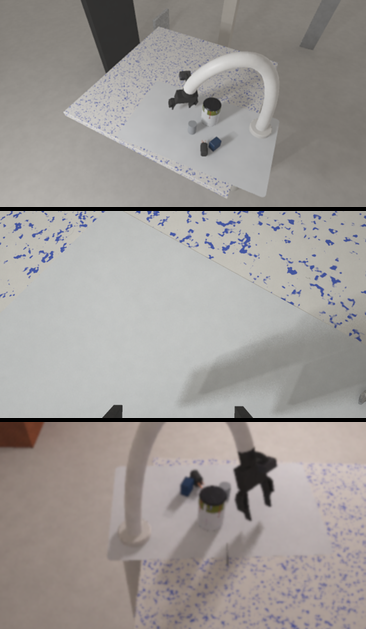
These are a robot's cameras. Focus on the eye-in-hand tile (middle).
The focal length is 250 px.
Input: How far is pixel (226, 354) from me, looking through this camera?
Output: 19.9 centimeters
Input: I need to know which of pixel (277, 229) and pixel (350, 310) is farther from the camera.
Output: Pixel (277, 229)
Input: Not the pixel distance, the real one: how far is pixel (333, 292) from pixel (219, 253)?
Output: 10.5 centimeters
